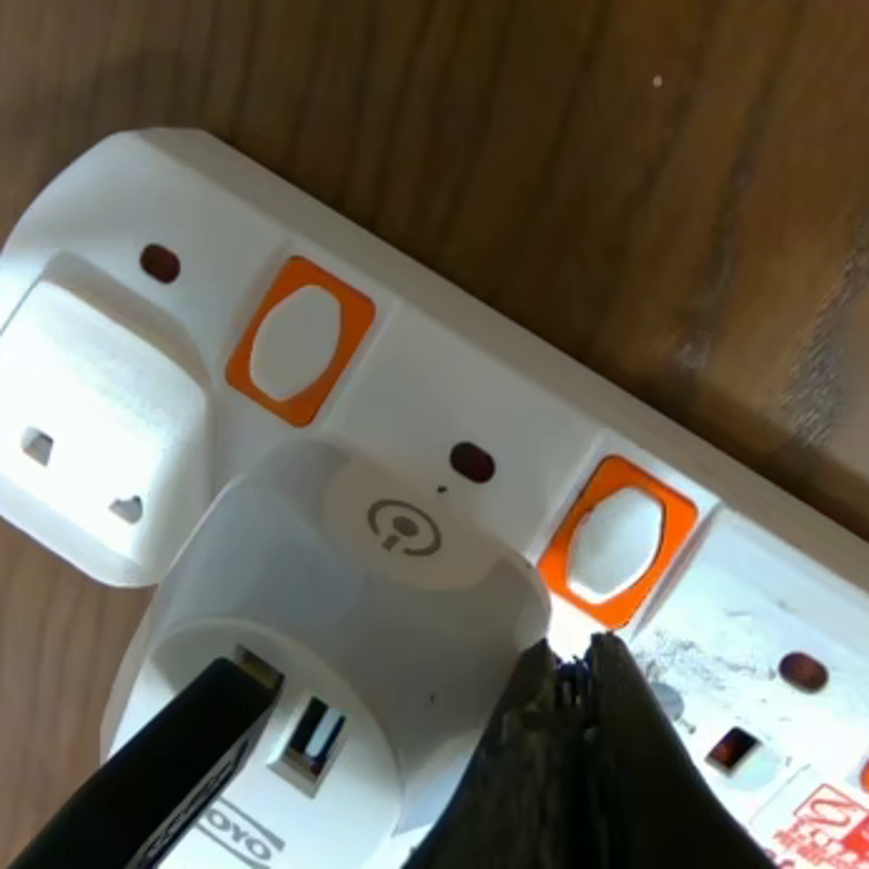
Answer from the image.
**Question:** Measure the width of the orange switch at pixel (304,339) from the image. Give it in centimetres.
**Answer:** 1.6 cm

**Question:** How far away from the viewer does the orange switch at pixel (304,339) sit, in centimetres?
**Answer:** 12.0 cm

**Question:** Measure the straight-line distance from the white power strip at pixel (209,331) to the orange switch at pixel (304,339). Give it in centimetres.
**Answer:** 1.5 cm

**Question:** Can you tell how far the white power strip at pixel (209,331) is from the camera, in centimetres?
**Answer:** 12.3 cm

